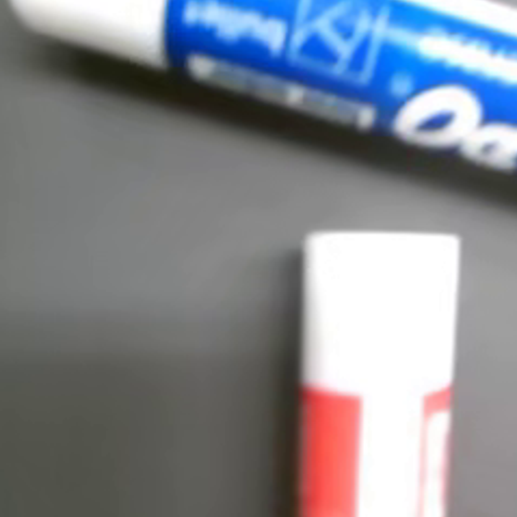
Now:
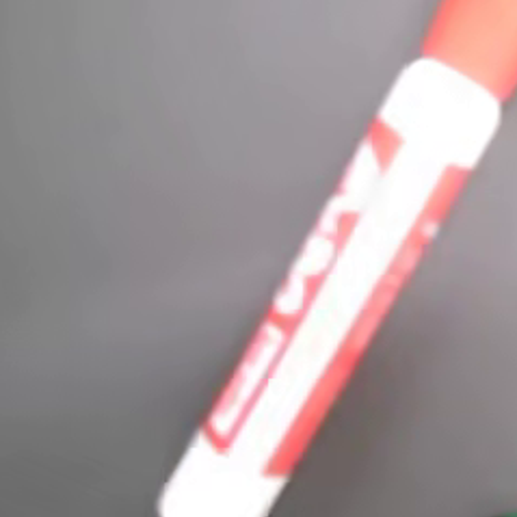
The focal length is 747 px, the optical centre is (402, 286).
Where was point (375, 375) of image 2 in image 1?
out of view
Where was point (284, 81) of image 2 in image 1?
out of view
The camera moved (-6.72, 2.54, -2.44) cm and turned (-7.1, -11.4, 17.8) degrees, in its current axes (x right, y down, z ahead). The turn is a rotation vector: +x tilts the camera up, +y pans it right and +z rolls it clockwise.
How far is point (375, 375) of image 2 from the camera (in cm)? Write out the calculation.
In image 1: out of view, so can't triangulate
Estimated depth ≈ 15.3 cm
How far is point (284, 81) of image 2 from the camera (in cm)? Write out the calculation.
In image 1: out of view, so can't triangulate
Estimated depth ≈ 14.4 cm
